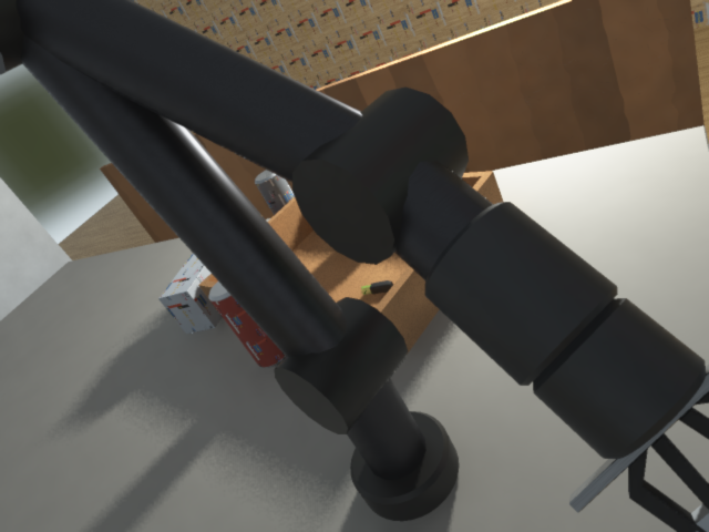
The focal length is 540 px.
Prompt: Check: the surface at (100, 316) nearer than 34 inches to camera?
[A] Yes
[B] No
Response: B

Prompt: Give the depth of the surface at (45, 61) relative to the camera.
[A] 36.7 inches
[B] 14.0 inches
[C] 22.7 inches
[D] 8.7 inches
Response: B

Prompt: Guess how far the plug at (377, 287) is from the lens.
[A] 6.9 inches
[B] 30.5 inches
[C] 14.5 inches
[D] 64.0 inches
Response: B

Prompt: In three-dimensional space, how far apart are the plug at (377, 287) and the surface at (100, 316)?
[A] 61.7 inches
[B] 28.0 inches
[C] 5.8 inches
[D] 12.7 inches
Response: B

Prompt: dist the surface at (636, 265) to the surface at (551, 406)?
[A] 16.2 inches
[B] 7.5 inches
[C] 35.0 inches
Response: A

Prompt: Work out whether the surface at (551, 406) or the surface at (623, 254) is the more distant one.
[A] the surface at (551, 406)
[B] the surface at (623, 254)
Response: B

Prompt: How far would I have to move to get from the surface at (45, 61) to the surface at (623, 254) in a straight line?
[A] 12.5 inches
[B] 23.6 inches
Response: B

